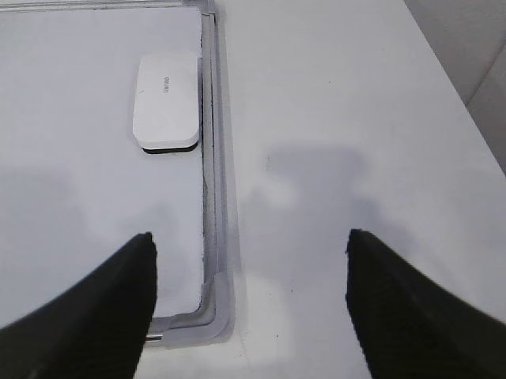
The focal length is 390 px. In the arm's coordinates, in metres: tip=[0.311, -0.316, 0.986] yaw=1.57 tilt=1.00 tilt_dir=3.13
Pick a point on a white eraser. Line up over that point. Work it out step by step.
White eraser: at (166, 108)
Where the gripper would land: (240, 348)
Offset right in the picture ≈ -0.072 m
Offset up in the picture ≈ 0.213 m
Picture right, in the arm's axes = (cos(yaw), sin(yaw)) = (cos(1.57), sin(1.57)) = (0.001, 1.000)
Picture up, in the arm's axes = (-sin(yaw), cos(yaw)) = (-1.000, 0.001)
Move = offset right * picture right + offset up * picture up = -0.072 * (0.001, 1.000) + 0.213 * (-1.000, 0.001) = (-0.213, -0.072) m
Target = tip + move = (0.311, -0.316) + (-0.213, -0.072) = (0.098, -0.388) m
Length of the move = sqrt((-0.213)^2 + (-0.072)^2) = 0.225 m
Lined up already (within 0.02 m)? 0.225 >= 0.02, so no
